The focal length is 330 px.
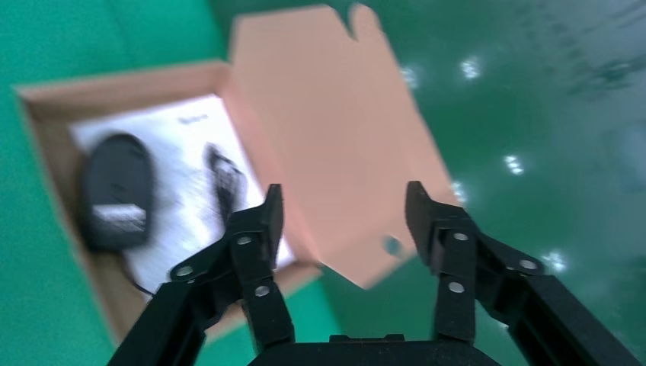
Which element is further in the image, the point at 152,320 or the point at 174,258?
the point at 174,258

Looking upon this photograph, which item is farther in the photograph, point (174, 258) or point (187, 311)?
point (174, 258)

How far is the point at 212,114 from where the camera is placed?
0.386m

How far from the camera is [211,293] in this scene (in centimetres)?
10.4

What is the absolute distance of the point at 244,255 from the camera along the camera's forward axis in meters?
0.107

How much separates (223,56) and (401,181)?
10.67 inches

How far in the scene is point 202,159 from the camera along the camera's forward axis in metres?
0.367

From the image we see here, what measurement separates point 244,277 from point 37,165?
0.971 feet

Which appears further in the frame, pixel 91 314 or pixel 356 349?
pixel 91 314

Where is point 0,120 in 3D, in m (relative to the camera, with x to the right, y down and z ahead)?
(-0.274, -0.056, 0.278)

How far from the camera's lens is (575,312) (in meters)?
0.083

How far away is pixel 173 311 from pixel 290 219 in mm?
284

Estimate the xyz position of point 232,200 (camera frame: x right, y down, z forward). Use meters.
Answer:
(-0.104, 0.016, 0.373)

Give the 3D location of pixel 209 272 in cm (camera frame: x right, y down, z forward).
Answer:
(-3.6, 2.6, 10.2)

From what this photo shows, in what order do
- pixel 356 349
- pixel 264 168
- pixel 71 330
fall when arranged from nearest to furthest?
1. pixel 356 349
2. pixel 71 330
3. pixel 264 168

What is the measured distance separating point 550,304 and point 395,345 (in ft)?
0.153

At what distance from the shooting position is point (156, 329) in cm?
8.0

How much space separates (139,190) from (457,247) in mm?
276

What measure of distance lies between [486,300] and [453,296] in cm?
3.2

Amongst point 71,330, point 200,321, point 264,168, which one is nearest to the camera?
point 200,321

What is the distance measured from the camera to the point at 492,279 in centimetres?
10.8

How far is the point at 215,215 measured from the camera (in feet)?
1.179

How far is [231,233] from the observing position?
0.390 feet
